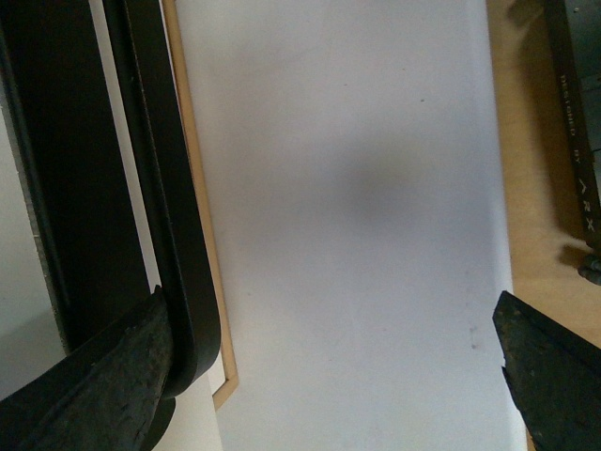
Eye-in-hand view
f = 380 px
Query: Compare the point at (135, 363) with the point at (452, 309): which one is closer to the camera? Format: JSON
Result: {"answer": "point at (135, 363)"}
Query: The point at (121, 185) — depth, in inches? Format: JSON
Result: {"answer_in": 3.9}
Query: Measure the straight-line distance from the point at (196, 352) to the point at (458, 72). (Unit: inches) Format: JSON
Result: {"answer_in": 7.8}
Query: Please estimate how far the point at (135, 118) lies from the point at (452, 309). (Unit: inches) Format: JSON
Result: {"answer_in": 8.1}
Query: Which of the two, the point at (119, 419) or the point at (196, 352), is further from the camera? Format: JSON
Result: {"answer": "point at (196, 352)"}
